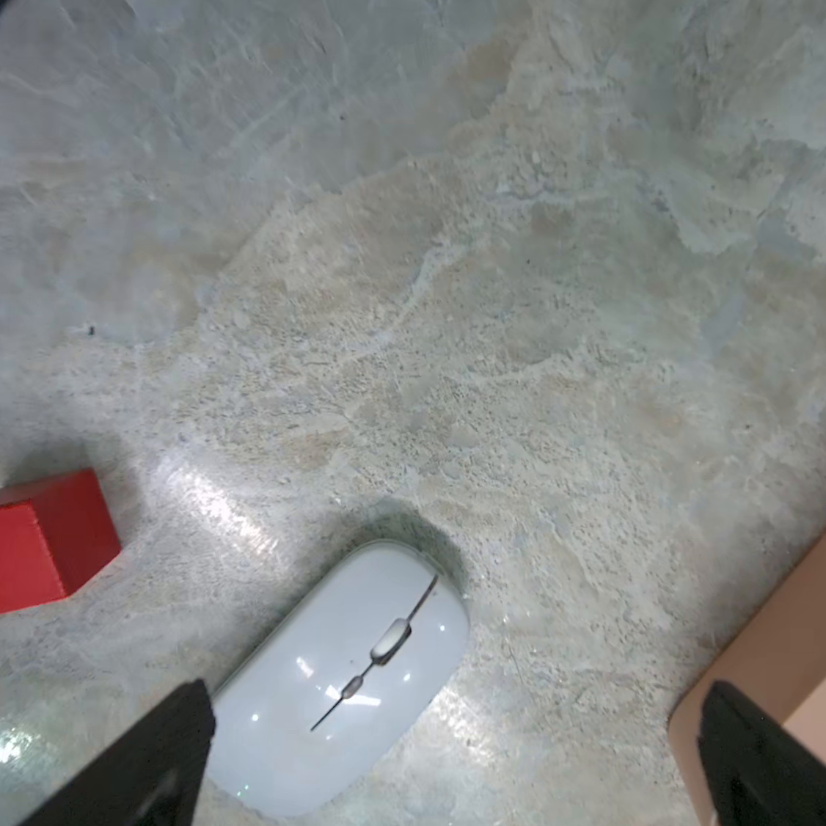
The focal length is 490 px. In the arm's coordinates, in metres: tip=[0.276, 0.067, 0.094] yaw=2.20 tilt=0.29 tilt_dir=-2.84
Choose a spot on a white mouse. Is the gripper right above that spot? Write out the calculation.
White mouse: at (346, 673)
Going straight down, the gripper lands at: (430, 518)
Error right in the picture ≈ -0.029 m
Error up in the picture ≈ -0.040 m
Picture right, in the arm's axes = (cos(yaw), sin(yaw)) = (cos(2.20), sin(2.20)) = (-0.589, 0.808)
Picture up, in the arm's axes = (-sin(yaw), cos(yaw)) = (-0.808, -0.589)
Move = error right × picture right + error up × picture up = -0.029 × (-0.589, 0.808) + (-0.040) × (-0.808, -0.589) = (0.049, 0.000) m
New position = tip + move = (0.276, 0.067) + (0.049, 0.000) = (0.325, 0.067) m
Distance to move = √(0.049² + 0.000²) = 0.049 m
Lined up (within 0.02 m)? 0.049 ≥ 0.02, so no
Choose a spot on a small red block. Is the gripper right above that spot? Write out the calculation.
Small red block: at (23, 544)
Going straight down, the gripper lands at: (430, 518)
Error right in the picture ≈ -0.115 m
Error up in the picture ≈ 0.010 m (measured parallel to the ground, though from here the point appears below the landing spot)
Picture right, in the arm's axes = (cos(yaw), sin(yaw)) = (cos(2.20), sin(2.20)) = (-0.589, 0.808)
Picture up, in the arm's axes = (-sin(yaw), cos(yaw)) = (-0.808, -0.589)
Move = error right × picture right + error up × picture up = -0.115 × (-0.589, 0.808) + 0.010 × (-0.808, -0.589) = (0.060, -0.099) m
New position = tip + move = (0.276, 0.067) + (0.060, -0.099) = (0.336, -0.032) m
Distance to move = √(0.060² + (-0.099)²) = 0.116 m
Lined up (within 0.02 m)? 0.116 ≥ 0.02, so no
